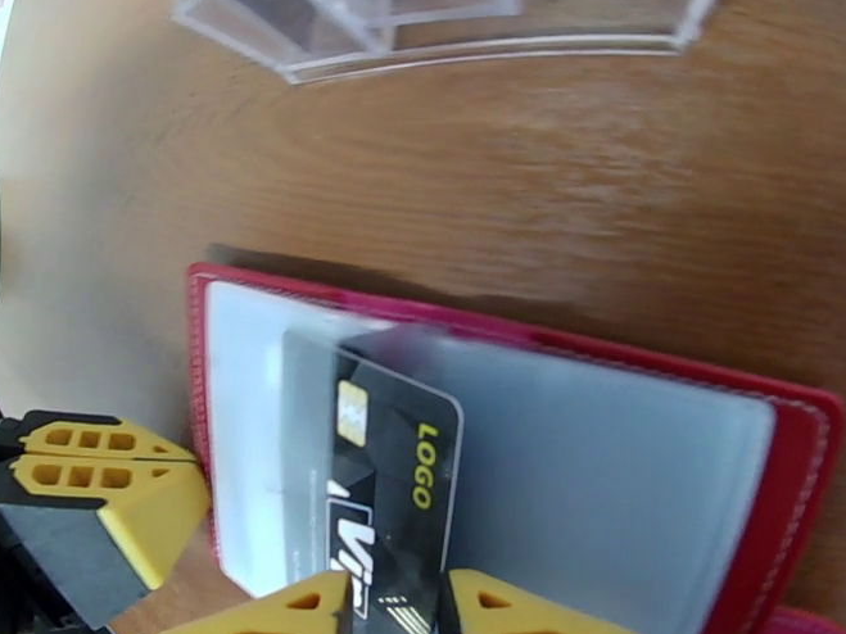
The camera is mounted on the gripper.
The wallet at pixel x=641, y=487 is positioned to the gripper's right.
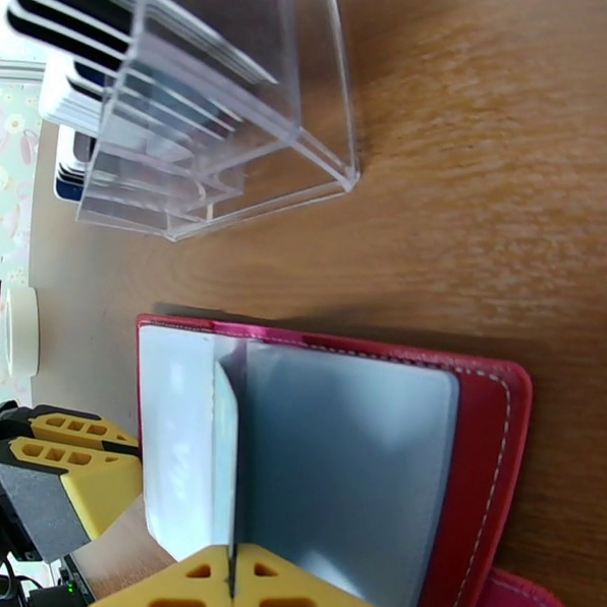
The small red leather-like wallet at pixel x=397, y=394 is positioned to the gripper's right.
